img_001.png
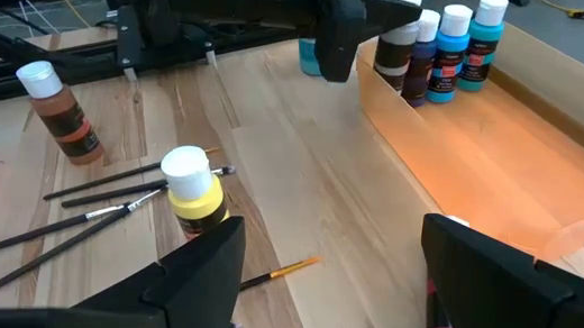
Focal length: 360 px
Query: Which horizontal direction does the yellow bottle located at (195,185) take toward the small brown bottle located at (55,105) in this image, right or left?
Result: left
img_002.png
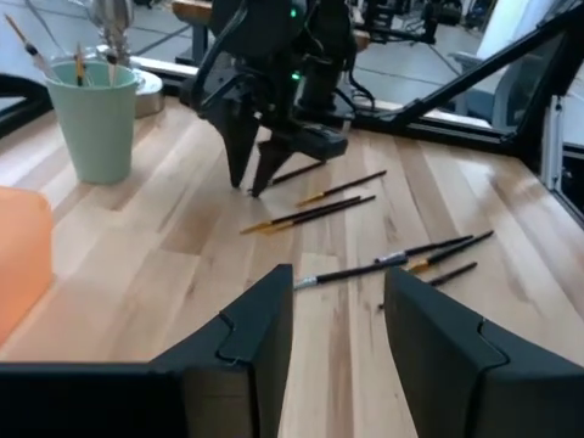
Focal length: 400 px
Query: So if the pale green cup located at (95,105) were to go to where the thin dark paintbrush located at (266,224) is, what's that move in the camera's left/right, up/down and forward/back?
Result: right 15.5 centimeters, down 11.1 centimeters and forward 4.4 centimeters
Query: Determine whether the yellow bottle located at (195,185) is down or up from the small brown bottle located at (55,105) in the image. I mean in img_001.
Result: down
